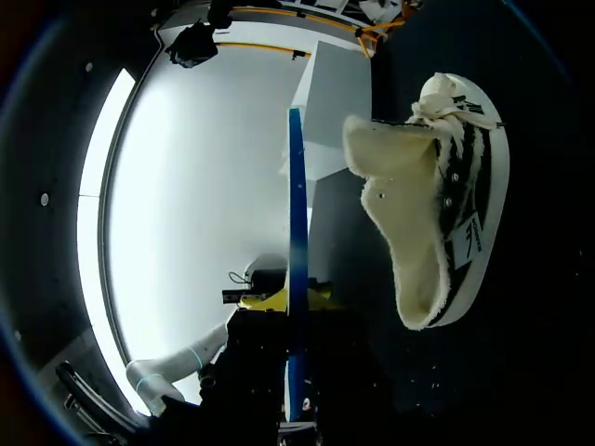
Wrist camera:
Which is closer: the shoe seen at (436, 204), the white box seen at (335, 92)?
Answer:
the shoe
Which is closer: the surface at (439, 237), the surface at (405, 160)?
Answer:
the surface at (439, 237)
Which is closer: the surface at (363, 144), the surface at (323, 171)?
Answer:
the surface at (363, 144)
Which is closer: the surface at (151, 196), the surface at (404, 151)?
Answer:
the surface at (404, 151)
what is distance of the surface at (199, 315) to the camera
Report lengths in centimetres.
Answer:
142.1 centimeters
Distance between the shoe seen at (436, 204) and the surface at (199, 315) please
Report lengths in centimetres.
Answer:
183.4 centimeters
How far is the surface at (439, 237) from the surface at (363, 144)? Report lengths in centimetres.
Answer:
9.5 centimeters
Kindly provide the distance between the surface at (404, 151) and the white box seen at (335, 92). Report lengths in centimetres.
Answer:
27.6 centimeters
